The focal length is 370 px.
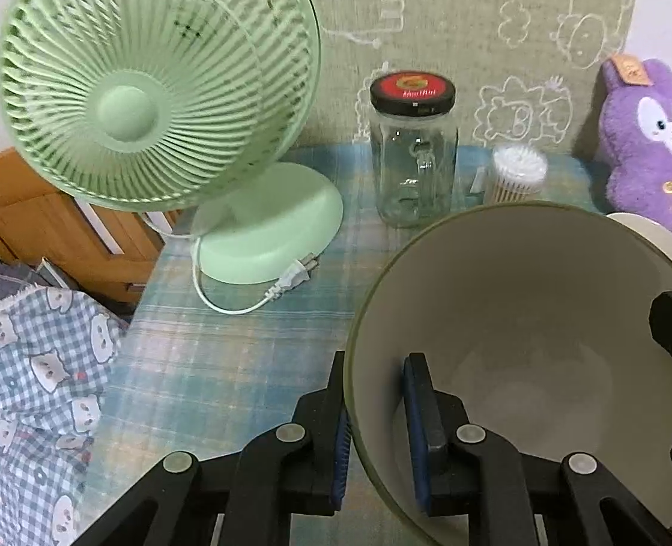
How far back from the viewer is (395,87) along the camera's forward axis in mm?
271

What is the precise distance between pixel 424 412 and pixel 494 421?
0.236 feet

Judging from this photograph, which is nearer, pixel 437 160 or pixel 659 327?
pixel 659 327

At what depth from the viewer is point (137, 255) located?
64.1cm

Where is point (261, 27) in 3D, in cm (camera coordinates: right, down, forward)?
(-4.0, -12.0, 15.1)

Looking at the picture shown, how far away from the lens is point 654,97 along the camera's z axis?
24.4cm

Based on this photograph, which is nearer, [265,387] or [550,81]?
[265,387]

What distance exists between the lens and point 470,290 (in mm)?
133

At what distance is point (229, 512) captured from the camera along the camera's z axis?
0.054 m

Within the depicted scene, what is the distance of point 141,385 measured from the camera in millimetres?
292

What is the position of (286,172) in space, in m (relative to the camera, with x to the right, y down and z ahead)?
(-0.058, -0.114, 0.410)

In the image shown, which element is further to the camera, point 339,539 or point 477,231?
point 339,539

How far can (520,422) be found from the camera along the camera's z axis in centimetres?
12.9

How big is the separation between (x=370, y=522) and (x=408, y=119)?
296 millimetres

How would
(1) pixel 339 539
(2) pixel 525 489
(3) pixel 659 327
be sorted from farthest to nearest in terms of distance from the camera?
(1) pixel 339 539 > (3) pixel 659 327 > (2) pixel 525 489

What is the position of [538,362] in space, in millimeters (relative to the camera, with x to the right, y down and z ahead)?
(82, 37, 132)

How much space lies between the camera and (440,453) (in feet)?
0.226

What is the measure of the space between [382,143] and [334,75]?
144mm

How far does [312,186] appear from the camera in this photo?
0.389 meters

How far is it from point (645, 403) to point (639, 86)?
352 mm

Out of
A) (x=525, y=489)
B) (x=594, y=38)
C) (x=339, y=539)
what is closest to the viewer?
(x=525, y=489)

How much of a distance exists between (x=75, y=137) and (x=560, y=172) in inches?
19.00

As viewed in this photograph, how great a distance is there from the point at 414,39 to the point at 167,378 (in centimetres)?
40.6
